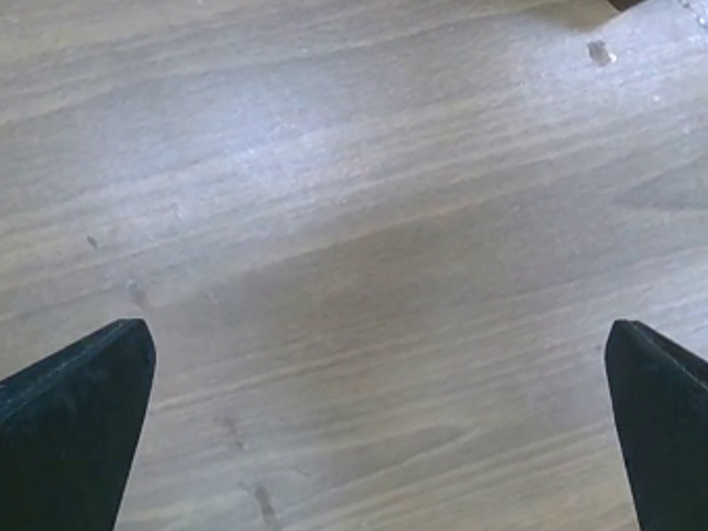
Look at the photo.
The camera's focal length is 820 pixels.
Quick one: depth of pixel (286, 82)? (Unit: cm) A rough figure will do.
30 centimeters

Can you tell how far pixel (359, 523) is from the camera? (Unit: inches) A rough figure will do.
12 inches

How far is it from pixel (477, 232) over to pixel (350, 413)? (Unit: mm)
83 millimeters

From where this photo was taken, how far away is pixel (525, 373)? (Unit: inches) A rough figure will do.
12 inches

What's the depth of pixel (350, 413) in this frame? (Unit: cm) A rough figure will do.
31 centimeters

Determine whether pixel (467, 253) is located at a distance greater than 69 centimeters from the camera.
no

